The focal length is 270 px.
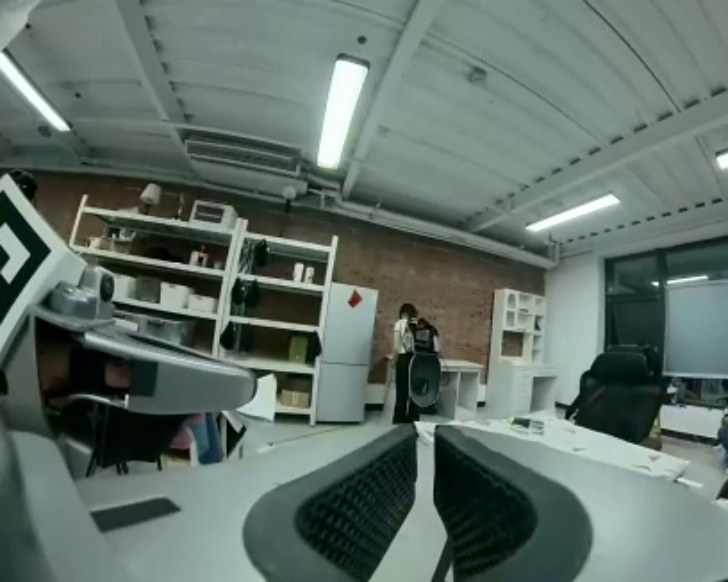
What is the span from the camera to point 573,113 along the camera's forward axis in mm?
1478

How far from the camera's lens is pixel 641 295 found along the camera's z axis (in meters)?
2.68

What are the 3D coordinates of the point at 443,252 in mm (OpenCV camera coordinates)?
(1189, -591, 3936)

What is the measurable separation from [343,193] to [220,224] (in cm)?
142.0

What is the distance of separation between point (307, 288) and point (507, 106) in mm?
2490

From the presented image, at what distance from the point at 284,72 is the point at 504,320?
4.06 meters

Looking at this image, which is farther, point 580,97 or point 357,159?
point 357,159

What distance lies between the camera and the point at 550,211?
9.730 feet

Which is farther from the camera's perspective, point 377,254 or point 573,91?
point 377,254

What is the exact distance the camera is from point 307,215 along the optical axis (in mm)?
3545

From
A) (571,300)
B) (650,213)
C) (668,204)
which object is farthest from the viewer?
(571,300)

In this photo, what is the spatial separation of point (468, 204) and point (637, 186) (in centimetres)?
214.0

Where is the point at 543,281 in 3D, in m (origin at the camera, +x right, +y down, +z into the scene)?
(3.330, -0.194, 4.331)

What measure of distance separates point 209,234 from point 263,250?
26.69 inches

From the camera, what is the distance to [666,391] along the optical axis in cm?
78.3

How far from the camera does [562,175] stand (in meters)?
2.13

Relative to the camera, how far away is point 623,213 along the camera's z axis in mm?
2473

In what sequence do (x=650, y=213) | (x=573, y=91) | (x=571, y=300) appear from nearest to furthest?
(x=573, y=91), (x=650, y=213), (x=571, y=300)

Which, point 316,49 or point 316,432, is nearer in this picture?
point 316,49

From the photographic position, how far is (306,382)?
2.95 meters

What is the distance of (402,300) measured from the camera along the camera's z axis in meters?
3.71

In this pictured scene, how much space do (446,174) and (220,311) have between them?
279.3 cm

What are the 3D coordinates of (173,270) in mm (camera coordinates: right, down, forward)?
(-2099, -221, 2792)
